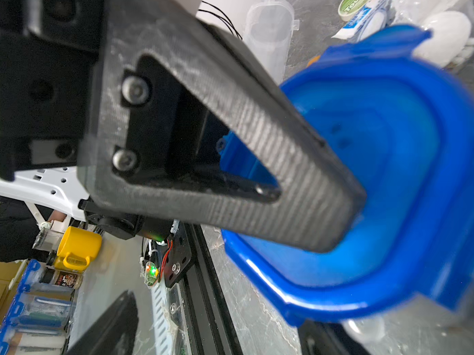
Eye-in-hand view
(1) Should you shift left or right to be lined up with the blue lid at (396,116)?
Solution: right
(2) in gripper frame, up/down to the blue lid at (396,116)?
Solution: up 0.073 meters
